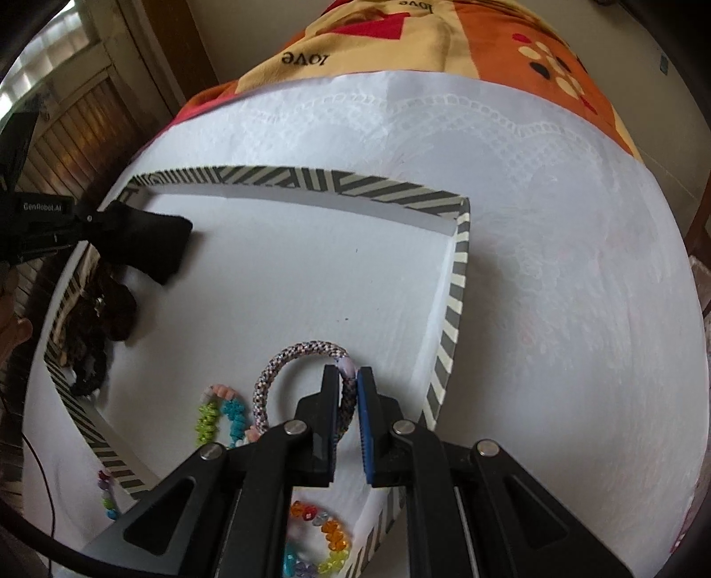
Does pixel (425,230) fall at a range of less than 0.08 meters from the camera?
Nope

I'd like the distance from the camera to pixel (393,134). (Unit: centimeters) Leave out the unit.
18

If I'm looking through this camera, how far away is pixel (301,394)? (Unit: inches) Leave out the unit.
6

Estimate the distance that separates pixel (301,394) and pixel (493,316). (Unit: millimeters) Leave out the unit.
122

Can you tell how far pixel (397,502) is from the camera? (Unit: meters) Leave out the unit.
0.08

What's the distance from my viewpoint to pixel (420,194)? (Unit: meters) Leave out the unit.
0.14

